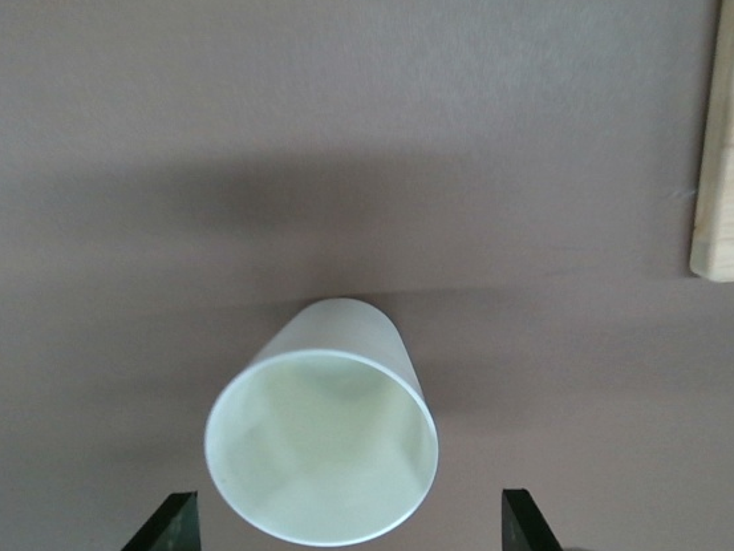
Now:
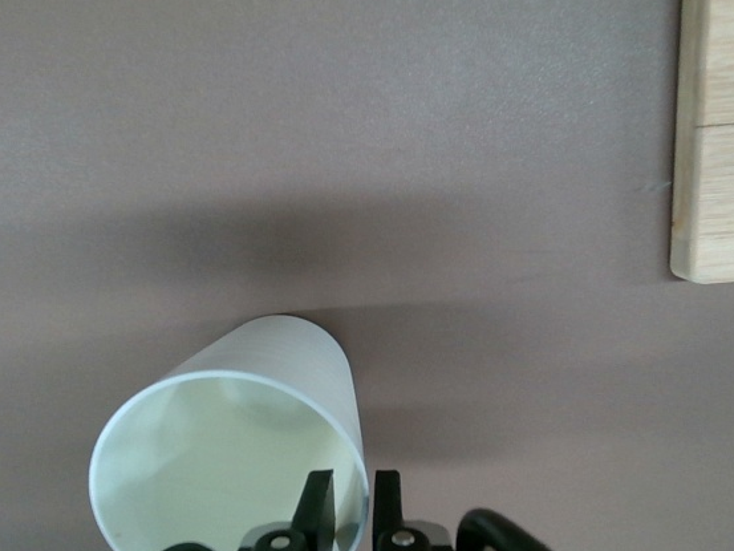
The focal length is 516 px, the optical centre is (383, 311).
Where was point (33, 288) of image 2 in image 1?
[119, 264]
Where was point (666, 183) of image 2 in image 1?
[692, 192]
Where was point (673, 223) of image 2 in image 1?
[695, 227]
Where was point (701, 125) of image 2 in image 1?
[728, 144]
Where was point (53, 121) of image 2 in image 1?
[147, 114]
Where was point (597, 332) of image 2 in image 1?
[621, 320]
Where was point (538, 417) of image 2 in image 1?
[563, 393]
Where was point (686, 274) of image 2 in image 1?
[704, 272]
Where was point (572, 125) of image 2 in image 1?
[613, 137]
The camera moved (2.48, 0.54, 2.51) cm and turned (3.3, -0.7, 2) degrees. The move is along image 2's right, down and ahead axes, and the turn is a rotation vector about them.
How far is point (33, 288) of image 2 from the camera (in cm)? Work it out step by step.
Match in image 1: (119, 264)
Lens distortion: small
With the camera's turn undone = (119, 264) rotated by (-3.3, 0.7, -2) degrees = (127, 303)
Parallax in x = 127 − 33 = 94 px
Pixels from centre = 127 − 383 = -256 px
Depth = (focal length × move right − pixels from centre × move ahead) / parallax = (516 × 2.48 − (-256) × 2.51) / 94 = (1279.68 − (-642.56)) / 94 = 1922.24 / 94 = 20.4 cm
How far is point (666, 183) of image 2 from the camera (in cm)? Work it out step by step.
Match in image 1: (692, 192)
Lens distortion: small
With the camera's turn undone = (692, 192) rotated by (-3.3, 0.7, -2) degrees = (693, 211)
Parallax in y = 211 − 183 = 28 px
Pixels from centre = 211 − 311 = -100 px
Depth = (focal length × move down − pixels from centre × move ahead) / parallax = (516 × 0.54 − (-100) × 2.51) / 28 = (278.64 − (-251)) / 28 = 529.64 / 28 = 18.9 cm
